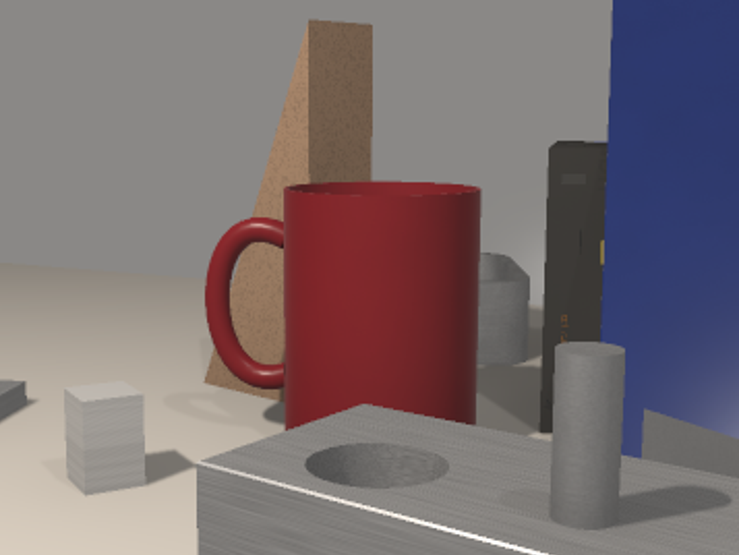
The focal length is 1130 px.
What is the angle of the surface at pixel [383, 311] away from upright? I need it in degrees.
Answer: 0°
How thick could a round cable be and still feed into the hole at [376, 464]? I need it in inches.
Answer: 1.2in
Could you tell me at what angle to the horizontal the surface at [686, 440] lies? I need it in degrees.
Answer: 90°
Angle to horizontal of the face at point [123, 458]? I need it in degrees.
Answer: 90°
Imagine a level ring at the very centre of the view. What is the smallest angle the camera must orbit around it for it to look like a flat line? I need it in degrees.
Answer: 9°
